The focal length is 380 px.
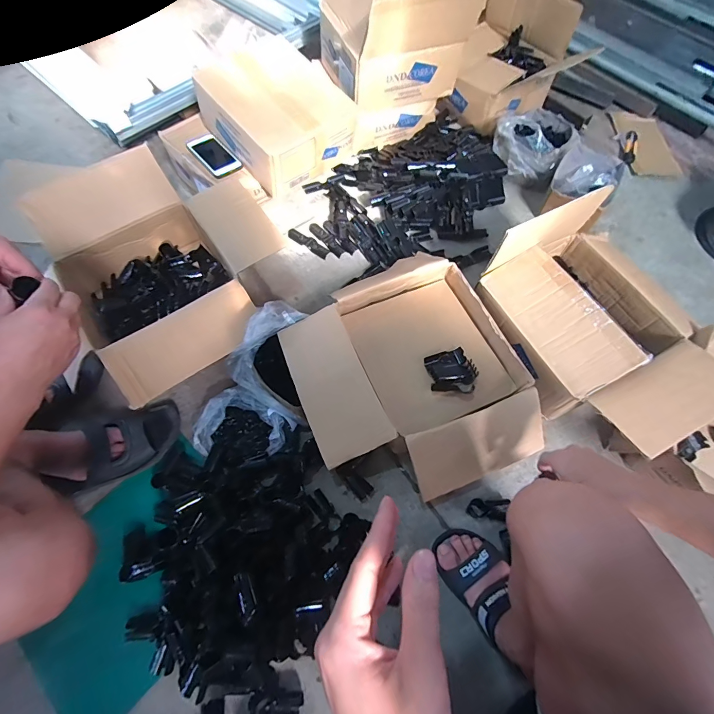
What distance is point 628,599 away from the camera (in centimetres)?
29.9

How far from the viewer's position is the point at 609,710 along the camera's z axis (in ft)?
1.14

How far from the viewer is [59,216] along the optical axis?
81.5cm

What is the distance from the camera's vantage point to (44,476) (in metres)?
0.72

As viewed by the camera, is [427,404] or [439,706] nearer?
[439,706]

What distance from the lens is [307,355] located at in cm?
72.0

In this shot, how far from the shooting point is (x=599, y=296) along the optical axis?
2.799 ft

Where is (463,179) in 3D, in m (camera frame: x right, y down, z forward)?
(0.287, -0.478, 1.014)

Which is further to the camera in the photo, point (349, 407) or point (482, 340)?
point (482, 340)

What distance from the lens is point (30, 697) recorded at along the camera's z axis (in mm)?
603

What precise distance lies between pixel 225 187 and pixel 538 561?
93.1cm

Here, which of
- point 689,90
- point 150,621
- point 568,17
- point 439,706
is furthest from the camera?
point 689,90

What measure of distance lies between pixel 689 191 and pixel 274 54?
1.21 metres

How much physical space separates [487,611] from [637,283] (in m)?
0.71

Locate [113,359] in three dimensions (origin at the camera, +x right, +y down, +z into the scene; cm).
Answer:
(-46.6, 0.5, 72.2)

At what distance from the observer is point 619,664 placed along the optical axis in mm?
317

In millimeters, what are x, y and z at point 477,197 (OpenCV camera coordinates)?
(328, -435, 1026)

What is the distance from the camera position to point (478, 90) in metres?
1.06

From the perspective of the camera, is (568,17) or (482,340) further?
(568,17)

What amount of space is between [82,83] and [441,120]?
1.09 metres

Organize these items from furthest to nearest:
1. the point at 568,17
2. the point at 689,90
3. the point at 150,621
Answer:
1. the point at 689,90
2. the point at 568,17
3. the point at 150,621

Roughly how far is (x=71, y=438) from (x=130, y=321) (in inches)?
11.41

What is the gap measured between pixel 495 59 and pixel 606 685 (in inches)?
56.28
